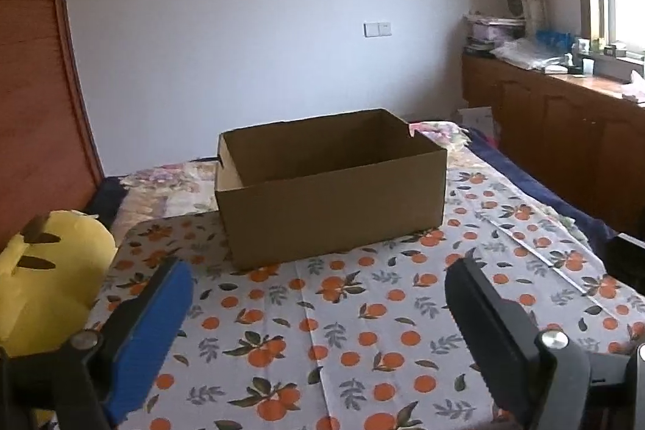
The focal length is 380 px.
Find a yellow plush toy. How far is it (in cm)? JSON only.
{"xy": [34, 297], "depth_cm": 49.0}
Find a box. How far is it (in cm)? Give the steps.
Location: (305, 188)
Opposite edges: (217, 203), (446, 161)
Apparent size = sqrt((446 - 217)^2 + (203 - 161)^2) = 233 px
Actual size: about 30.2 cm
Depth = focal length * actual size / apparent size = 380 * 30.2 / 233 = 49.3 cm
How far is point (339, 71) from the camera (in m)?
2.27
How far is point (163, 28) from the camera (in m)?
1.98
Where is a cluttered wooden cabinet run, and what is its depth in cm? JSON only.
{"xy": [603, 152], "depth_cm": 127.2}
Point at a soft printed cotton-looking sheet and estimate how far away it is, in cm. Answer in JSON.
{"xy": [325, 369], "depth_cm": 32.6}
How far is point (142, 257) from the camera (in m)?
0.52
